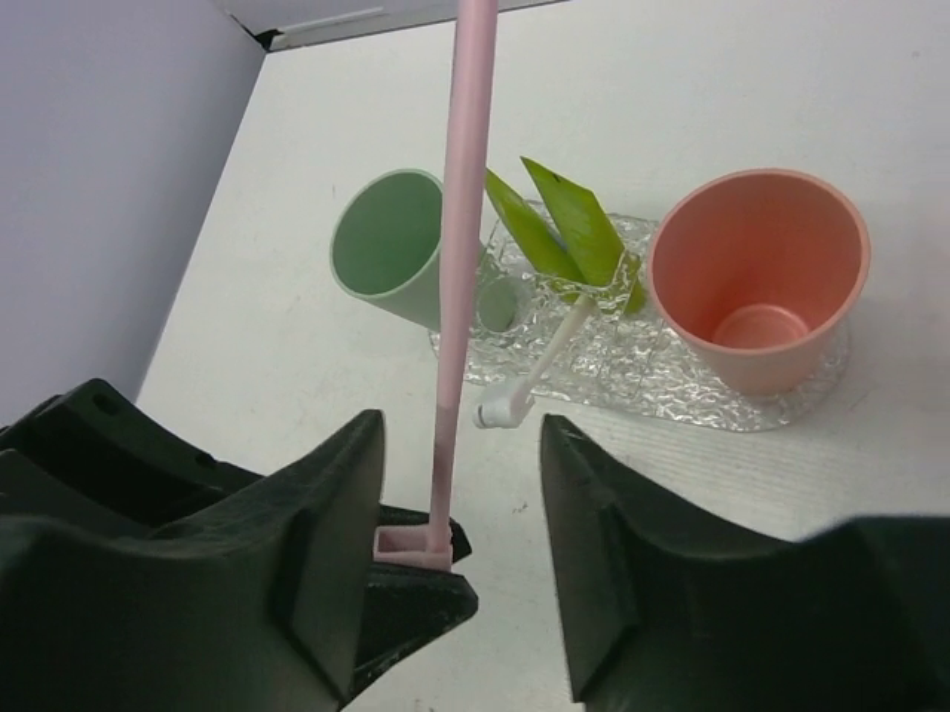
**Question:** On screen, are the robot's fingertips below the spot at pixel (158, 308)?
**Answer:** Yes.

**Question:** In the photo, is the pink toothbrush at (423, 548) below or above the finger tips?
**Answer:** Below.

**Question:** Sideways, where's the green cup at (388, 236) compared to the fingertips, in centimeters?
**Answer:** Left 5.5 cm.

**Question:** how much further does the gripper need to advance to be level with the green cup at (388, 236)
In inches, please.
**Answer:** ~9.5 in.

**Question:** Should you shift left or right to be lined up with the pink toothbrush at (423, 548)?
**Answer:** Left.

